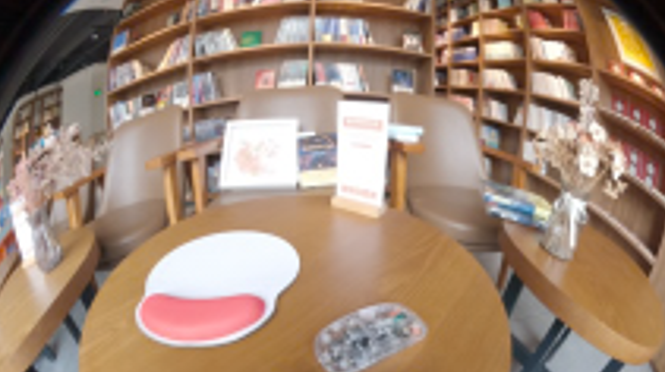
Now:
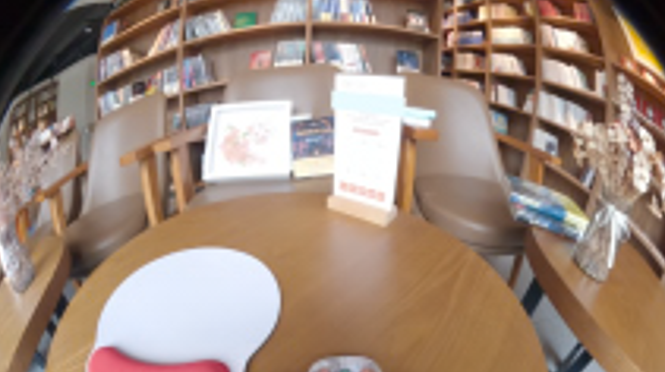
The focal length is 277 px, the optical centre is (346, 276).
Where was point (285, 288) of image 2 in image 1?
[302, 253]
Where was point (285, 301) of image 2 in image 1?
[303, 261]
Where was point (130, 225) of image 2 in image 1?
[152, 224]
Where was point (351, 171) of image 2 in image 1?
[350, 177]
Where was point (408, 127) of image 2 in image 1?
[398, 142]
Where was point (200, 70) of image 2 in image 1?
[209, 87]
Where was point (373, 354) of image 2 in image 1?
[366, 293]
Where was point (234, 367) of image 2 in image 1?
[267, 298]
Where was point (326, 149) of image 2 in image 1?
[328, 163]
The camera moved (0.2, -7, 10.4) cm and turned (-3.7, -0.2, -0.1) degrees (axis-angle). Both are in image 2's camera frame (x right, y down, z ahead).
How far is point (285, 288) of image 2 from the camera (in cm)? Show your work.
Same point in image 1: (302, 253)
Lens distortion: small
Without the rotation = (302, 253) rotated by (3.7, 0.2, 0.1) degrees = (303, 235)
Disparity in y = 235 - 288 = -53 px
Pixels from centre = 235 - 276 = -41 px
Depth = (focal length * move down - pixels from centre * move ahead) / disparity = (277 * (-7) - (-41) * 10.4) / (-53) = (-1939 - (-426.4)) / (-53) = -1512.6 / (-53) = 28.5 cm
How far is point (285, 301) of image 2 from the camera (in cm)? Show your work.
Same point in image 1: (303, 261)
Lens distortion: small
Without the rotation = (303, 261) rotated by (3.7, 0.2, 0.1) degrees = (304, 243)
Disparity in y = 243 - 301 = -58 px
Pixels from centre = 243 - 276 = -33 px
Depth = (focal length * move down - pixels from centre * move ahead) / disparity = (277 * (-7) - (-33) * 10.4) / (-58) = (-1939 - (-343.2)) / (-58) = -1595.8 / (-58) = 27.5 cm
